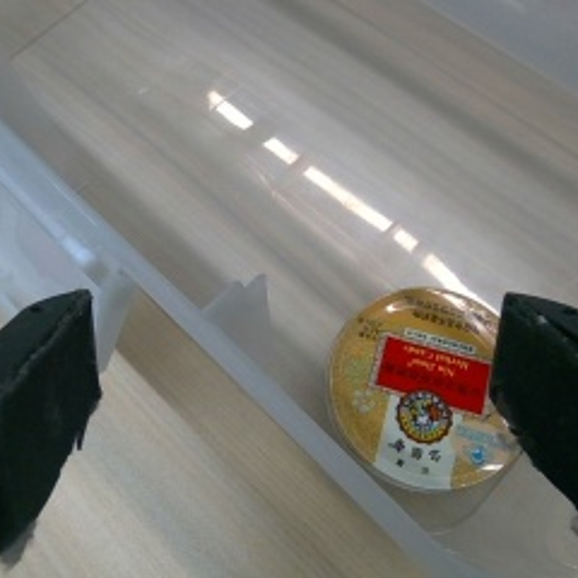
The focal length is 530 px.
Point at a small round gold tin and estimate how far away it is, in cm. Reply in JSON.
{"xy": [425, 386], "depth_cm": 17.5}
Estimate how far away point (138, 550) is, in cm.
19.2
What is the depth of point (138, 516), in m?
0.196
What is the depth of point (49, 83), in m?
0.270
